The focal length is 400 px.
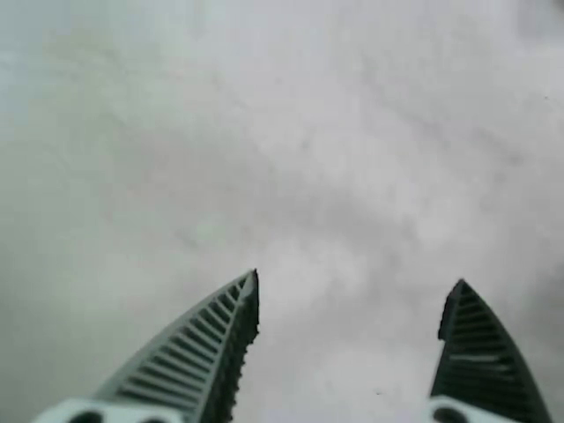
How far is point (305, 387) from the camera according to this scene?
0.140 meters

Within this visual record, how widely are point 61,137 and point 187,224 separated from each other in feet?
0.171

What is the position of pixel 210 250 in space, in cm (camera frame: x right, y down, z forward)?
(-2.5, 1.4, 13.7)

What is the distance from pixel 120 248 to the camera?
0.140 meters

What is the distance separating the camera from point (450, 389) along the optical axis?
8.2cm

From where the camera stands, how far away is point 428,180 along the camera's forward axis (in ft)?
0.416

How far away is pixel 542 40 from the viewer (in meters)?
0.118

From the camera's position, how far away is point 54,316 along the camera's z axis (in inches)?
5.75

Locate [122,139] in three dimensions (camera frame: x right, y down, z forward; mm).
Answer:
(-54, -24, 134)

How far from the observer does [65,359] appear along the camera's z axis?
0.148 m

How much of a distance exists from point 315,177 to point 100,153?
0.240 feet

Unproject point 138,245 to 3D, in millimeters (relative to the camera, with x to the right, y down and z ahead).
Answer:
(-50, 12, 139)

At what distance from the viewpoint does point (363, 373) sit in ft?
0.450

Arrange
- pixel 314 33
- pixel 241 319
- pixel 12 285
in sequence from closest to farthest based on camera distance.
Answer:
pixel 241 319, pixel 314 33, pixel 12 285

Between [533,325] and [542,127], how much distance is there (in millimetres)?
63

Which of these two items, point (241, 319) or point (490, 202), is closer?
point (241, 319)

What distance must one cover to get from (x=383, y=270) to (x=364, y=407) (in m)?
0.050

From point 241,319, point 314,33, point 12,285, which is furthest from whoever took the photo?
point 12,285

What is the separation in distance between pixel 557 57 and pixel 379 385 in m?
0.118

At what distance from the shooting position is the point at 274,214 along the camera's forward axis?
0.133 metres

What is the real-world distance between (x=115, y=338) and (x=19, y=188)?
0.063 meters

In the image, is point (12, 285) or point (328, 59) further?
point (12, 285)

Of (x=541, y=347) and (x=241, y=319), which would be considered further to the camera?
(x=541, y=347)
